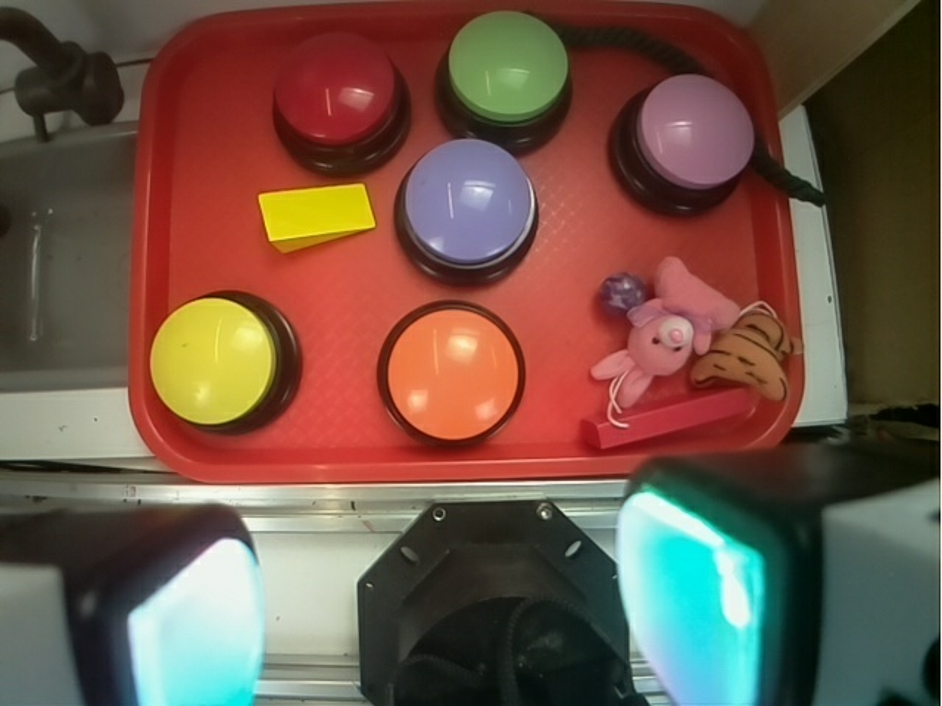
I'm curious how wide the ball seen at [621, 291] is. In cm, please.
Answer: 2.5 cm
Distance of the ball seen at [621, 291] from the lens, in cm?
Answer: 27.5 cm
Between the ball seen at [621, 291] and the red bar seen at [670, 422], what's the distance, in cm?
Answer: 8.1 cm
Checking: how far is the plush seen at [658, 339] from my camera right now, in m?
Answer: 0.274 m
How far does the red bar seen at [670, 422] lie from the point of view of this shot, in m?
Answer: 0.278 m
